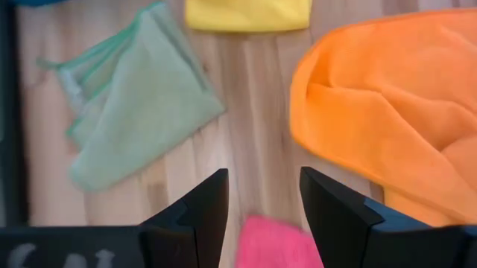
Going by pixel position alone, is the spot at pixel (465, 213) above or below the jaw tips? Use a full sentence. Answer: The spot at pixel (465, 213) appears below the jaw tips in the picture.
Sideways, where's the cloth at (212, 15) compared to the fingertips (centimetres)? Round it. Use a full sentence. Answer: Taken left-right from the claw, the cloth at (212, 15) is located 5 centimetres to the left.
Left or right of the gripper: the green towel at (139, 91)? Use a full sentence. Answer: Aligning the TCP with the green towel at (139, 91) requires a shift to the left.
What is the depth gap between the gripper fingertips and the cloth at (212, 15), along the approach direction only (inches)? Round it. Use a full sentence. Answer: Depth-wise, along the approach, the cloth at (212, 15) lies in front of the fingers by 10 inches.
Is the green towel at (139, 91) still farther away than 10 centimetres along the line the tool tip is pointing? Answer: Yes.
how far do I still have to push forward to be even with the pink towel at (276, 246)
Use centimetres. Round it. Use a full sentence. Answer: Ignoring sideways offset, the pink towel at (276, 246) is ahead of the fingertips along the approach axis by 14 centimetres.
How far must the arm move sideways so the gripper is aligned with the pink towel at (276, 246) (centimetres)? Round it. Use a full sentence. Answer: To line the gripper up with the pink towel at (276, 246), it needs to move 3 centimetres to the right.
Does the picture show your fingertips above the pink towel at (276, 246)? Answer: Yes.
